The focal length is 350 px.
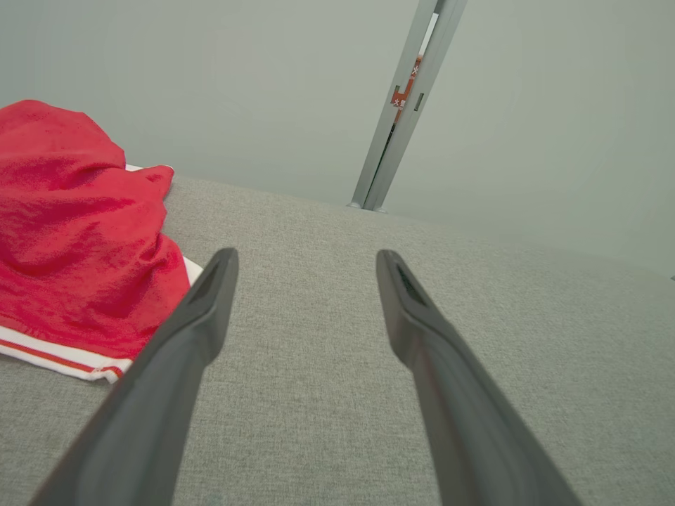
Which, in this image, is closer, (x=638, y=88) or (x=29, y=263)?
(x=29, y=263)

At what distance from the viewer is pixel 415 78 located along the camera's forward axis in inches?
26.42

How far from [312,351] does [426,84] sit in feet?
2.029

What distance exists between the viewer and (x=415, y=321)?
83 millimetres

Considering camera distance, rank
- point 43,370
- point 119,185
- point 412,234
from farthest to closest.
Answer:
point 412,234, point 119,185, point 43,370

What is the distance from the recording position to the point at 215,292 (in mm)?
84

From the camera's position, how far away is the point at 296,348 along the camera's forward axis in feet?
0.813

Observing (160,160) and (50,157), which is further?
(160,160)

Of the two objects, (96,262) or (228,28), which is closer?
(96,262)

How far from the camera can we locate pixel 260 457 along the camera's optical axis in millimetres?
187

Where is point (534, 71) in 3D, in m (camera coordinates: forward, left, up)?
(0.693, -0.386, 0.357)

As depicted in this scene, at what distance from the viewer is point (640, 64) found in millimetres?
710

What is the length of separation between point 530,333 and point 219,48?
0.646 m

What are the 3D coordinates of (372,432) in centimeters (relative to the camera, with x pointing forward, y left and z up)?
(21.9, -2.1, -11.2)

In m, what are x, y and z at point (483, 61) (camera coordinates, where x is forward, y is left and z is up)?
(0.670, -0.279, 0.368)

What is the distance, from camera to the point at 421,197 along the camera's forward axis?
0.826 m

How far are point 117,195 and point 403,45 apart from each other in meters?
0.596

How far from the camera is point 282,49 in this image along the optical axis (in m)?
0.604

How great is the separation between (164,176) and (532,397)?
408 mm

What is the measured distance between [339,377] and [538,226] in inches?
33.44

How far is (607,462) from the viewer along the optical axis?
0.841 feet

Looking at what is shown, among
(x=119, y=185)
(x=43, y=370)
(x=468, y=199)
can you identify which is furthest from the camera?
(x=468, y=199)

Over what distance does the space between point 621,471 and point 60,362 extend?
1.238ft
